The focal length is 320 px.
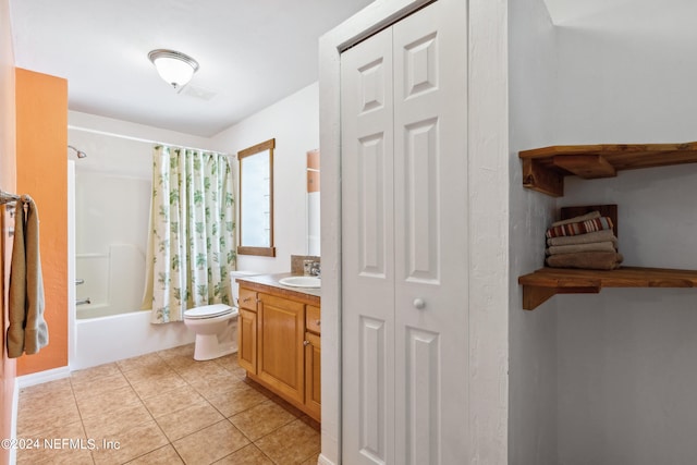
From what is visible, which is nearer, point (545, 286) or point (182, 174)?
point (545, 286)

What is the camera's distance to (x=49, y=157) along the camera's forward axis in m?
2.58

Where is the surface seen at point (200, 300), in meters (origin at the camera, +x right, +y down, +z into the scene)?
(-1.61, 0.73, 3.48)

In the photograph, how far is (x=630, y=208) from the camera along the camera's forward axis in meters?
1.24

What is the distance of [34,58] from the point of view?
92.4 inches

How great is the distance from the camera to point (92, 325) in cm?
289

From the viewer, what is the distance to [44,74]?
8.38 feet

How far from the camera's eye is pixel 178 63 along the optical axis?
229 centimetres

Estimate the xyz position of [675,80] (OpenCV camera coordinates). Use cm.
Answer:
(117, -55, 115)

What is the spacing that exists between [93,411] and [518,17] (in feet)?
10.5

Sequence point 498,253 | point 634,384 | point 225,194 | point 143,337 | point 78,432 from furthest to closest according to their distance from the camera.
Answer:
1. point 225,194
2. point 143,337
3. point 78,432
4. point 634,384
5. point 498,253

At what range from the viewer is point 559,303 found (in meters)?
1.40

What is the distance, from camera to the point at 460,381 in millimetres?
1094

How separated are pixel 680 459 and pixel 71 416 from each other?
127 inches

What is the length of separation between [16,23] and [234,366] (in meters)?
2.86

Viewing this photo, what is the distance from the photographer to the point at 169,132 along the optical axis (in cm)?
393

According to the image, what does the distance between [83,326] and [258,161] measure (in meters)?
2.23

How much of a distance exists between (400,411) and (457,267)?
2.07 ft

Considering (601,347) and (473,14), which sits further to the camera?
(601,347)

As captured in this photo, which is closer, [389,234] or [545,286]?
[545,286]

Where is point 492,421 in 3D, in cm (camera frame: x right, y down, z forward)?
(46, 60, 101)

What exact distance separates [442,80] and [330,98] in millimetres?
573

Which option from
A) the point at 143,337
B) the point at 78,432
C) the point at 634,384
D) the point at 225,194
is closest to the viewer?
the point at 634,384
